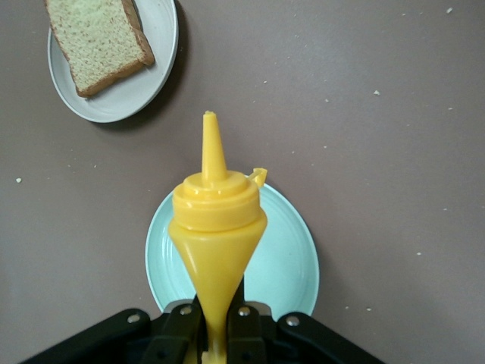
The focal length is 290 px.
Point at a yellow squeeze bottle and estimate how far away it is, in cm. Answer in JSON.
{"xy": [217, 225], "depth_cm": 11.6}
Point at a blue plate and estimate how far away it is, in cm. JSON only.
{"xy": [282, 274], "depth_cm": 30.7}
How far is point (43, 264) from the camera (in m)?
0.436
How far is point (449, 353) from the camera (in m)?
0.263
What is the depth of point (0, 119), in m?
0.459
